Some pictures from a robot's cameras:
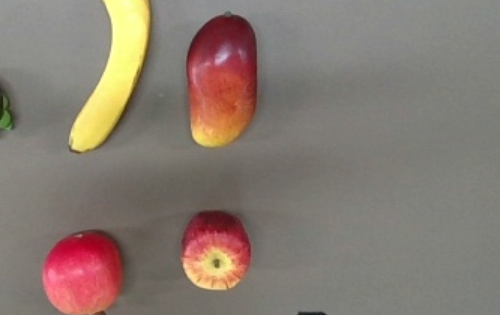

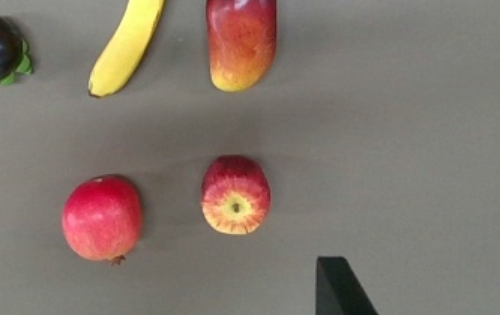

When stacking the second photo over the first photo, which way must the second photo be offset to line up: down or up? Down
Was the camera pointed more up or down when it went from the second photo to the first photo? Up
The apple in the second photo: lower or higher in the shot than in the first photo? Higher
